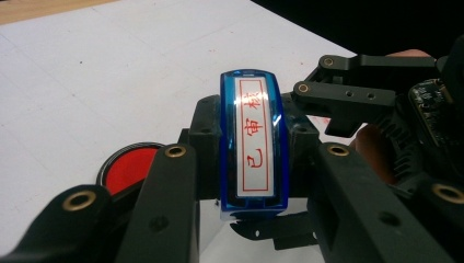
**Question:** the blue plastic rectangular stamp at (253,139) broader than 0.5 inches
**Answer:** yes

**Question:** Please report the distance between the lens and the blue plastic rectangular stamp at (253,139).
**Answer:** 8.8 centimeters

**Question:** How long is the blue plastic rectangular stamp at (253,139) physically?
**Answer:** 6.2 centimeters

